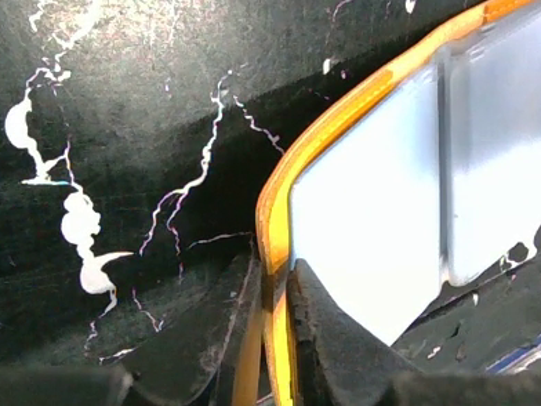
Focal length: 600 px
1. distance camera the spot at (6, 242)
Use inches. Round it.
Somewhere near 5 inches.
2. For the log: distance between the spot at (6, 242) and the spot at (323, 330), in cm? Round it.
It's about 7 centimetres.
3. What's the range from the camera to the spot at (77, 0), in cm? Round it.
I'd say 11 centimetres.
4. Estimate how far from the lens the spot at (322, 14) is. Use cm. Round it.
14 centimetres, roughly.
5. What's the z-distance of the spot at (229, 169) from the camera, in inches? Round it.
About 6 inches from the camera.
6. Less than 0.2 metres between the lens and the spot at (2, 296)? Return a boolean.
True
